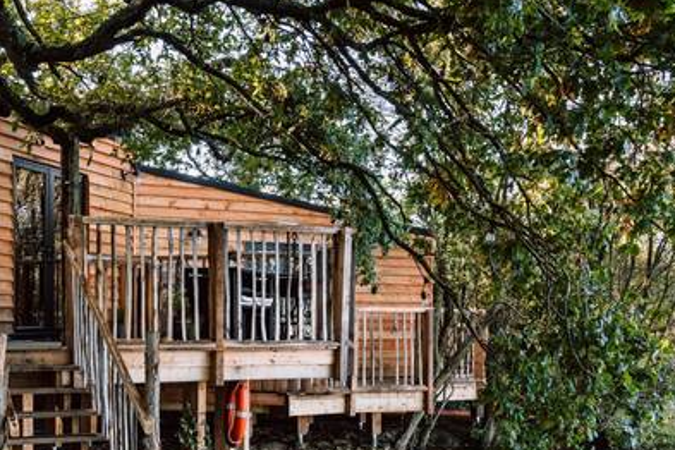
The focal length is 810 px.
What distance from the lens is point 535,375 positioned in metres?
5.47

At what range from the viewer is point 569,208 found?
19.8 feet

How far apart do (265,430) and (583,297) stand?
10761 mm

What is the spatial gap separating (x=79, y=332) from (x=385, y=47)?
353 centimetres

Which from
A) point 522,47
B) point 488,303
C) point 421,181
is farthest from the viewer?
point 488,303

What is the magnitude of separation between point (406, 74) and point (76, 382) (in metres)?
3.87

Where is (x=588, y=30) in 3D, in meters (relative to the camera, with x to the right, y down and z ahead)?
(1.36, -1.06, 4.67)

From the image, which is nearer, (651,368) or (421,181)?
(651,368)

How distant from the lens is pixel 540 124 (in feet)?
19.0

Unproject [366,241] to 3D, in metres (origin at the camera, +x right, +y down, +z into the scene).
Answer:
(0.26, 0.15, 7.44)

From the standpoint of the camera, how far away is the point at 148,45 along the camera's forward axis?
9339 mm

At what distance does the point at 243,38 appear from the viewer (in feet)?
25.9

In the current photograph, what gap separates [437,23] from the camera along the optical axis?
5348mm

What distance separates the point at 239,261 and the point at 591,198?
334 cm

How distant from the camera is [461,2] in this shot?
4853mm

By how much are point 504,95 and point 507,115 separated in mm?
283

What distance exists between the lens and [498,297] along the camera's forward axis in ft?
21.4

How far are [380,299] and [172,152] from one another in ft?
19.0

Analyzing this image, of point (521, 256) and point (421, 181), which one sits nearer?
point (521, 256)

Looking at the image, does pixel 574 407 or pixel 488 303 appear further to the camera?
pixel 488 303

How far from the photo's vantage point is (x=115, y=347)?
6.19 m

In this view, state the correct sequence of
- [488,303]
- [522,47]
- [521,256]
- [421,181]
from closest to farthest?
[522,47], [521,256], [421,181], [488,303]

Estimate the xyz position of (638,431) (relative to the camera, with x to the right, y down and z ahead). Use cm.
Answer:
(182, 127, 510)
